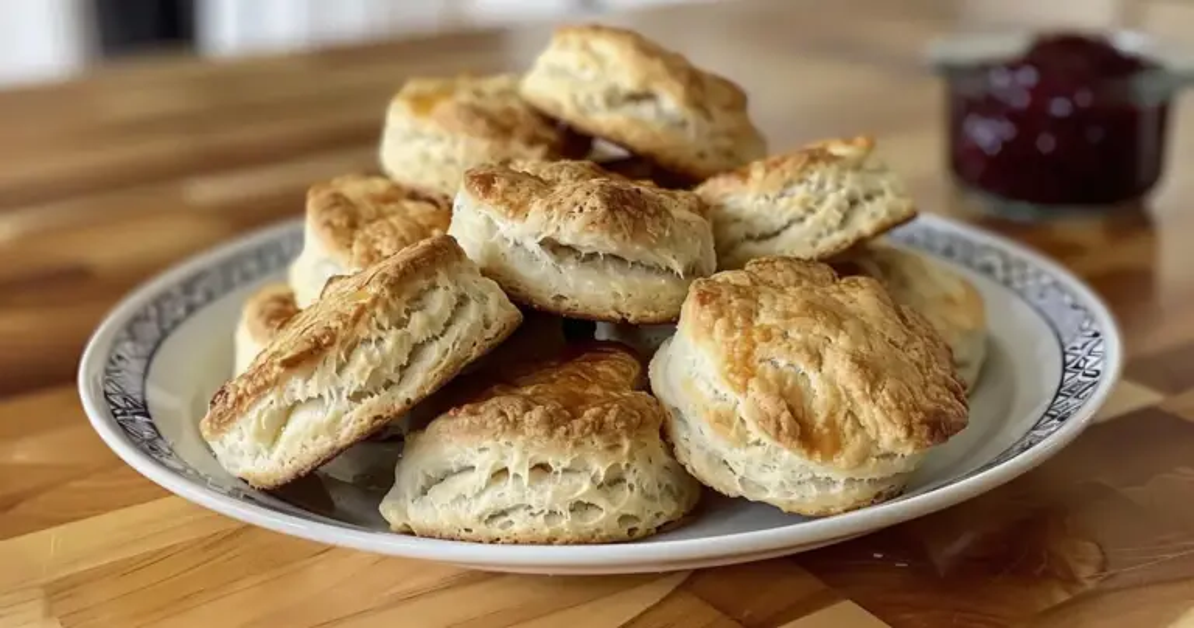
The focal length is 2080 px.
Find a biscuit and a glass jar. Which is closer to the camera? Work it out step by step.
Biscuit: pixel (356, 361), depth ≈ 48.0 cm
Glass jar: pixel (1056, 120), depth ≈ 74.4 cm
Compare the depths: 48.0 < 74.4
Closer: biscuit
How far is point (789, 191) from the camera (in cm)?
54.9
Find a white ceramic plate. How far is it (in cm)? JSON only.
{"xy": [997, 442], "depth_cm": 52.7}
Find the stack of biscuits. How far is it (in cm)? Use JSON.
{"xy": [624, 251], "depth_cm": 50.5}
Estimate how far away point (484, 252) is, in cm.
51.7
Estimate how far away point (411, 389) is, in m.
0.484
